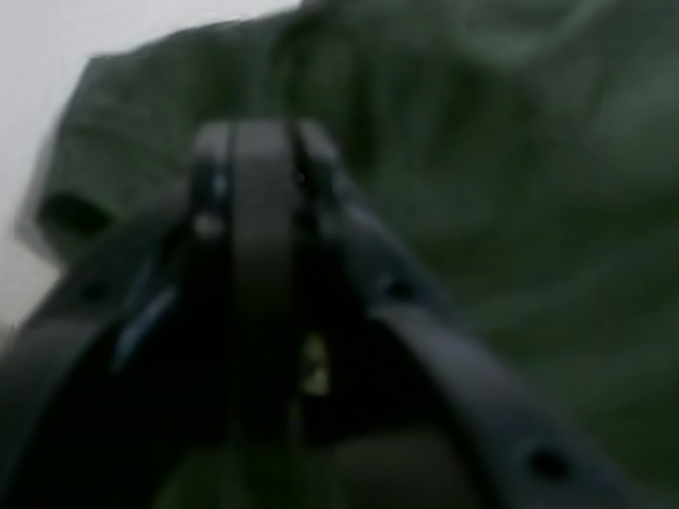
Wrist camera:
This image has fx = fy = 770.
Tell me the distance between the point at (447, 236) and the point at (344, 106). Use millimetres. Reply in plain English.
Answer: The distance from the point at (447, 236) to the point at (344, 106) is 48 mm.
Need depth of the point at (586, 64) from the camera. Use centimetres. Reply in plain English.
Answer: Along the camera's viewing axis, the point at (586, 64) is 25.2 cm out.
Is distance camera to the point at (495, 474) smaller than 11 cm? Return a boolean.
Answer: True
